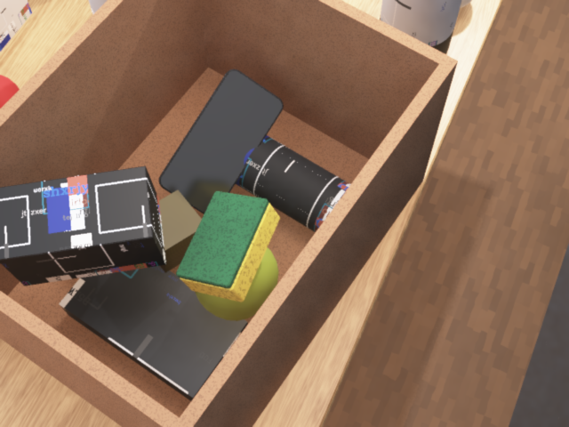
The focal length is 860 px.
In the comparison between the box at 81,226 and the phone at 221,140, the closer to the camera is the box.
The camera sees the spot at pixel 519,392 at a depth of 1.579 meters.
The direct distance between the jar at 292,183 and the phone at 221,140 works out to 0.086 meters.
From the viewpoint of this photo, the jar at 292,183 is 0.882 meters away.
